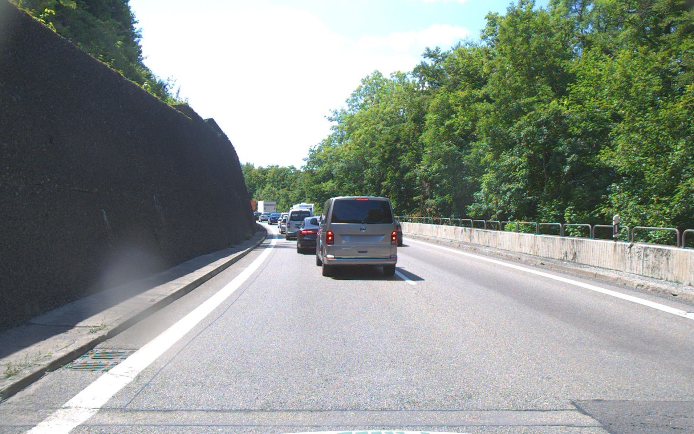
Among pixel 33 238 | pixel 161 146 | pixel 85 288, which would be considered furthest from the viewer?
pixel 161 146

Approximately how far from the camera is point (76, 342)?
6556 millimetres

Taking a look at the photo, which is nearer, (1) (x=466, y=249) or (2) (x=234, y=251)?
(2) (x=234, y=251)

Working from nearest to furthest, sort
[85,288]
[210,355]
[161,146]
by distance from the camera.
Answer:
[210,355] → [85,288] → [161,146]

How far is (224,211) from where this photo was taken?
1033 inches

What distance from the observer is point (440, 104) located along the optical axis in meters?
46.8

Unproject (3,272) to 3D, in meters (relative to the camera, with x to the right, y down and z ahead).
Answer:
(-4.13, 0.64, 7.09)

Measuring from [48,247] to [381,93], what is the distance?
213ft

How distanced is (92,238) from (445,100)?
39.5 m

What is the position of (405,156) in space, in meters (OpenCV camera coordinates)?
(5.63, -5.54, 56.09)

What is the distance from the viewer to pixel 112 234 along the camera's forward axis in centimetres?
1116

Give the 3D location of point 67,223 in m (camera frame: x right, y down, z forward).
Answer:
(-4.42, 0.09, 9.29)

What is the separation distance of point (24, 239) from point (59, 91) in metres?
3.67

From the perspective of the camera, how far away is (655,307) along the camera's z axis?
399 inches

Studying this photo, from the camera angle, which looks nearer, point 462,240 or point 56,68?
point 56,68

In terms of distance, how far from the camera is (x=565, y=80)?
102ft

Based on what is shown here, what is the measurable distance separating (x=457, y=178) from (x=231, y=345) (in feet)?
127

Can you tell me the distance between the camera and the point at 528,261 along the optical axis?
18.9 meters

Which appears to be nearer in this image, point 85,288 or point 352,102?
point 85,288

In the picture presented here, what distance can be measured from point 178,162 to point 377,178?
6098 centimetres

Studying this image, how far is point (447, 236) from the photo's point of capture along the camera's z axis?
3283 centimetres

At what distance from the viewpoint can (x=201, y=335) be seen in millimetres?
7471

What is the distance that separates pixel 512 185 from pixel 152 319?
31.0 metres
